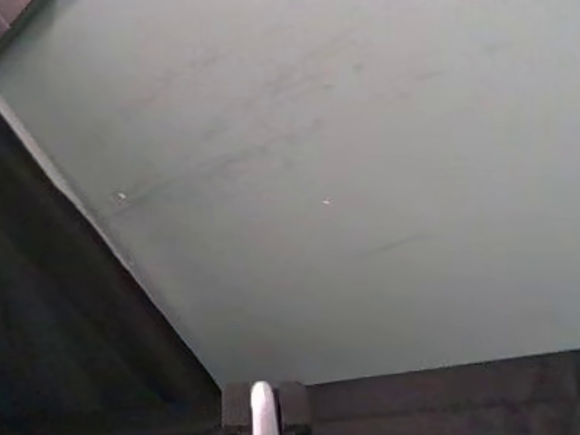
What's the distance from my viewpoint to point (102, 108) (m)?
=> 0.828 metres
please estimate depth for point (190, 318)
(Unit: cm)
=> 101.1 centimetres
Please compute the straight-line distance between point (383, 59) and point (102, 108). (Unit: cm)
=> 42.5 centimetres
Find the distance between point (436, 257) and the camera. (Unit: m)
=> 0.759 metres
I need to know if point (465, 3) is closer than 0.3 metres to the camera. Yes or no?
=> no
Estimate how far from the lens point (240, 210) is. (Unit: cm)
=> 83.7 centimetres
